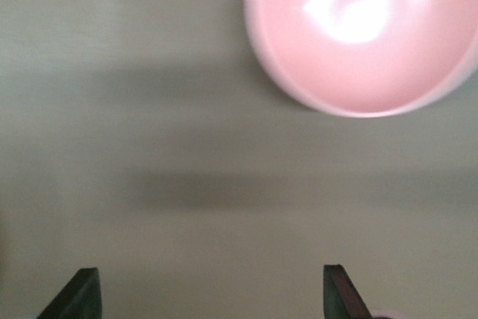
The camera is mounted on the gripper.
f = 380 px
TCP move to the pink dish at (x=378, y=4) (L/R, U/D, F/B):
right: 0.11 metres, up: 0.13 metres, forward: 0.10 metres
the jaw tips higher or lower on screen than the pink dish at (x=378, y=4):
lower
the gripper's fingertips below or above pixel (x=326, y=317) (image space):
above
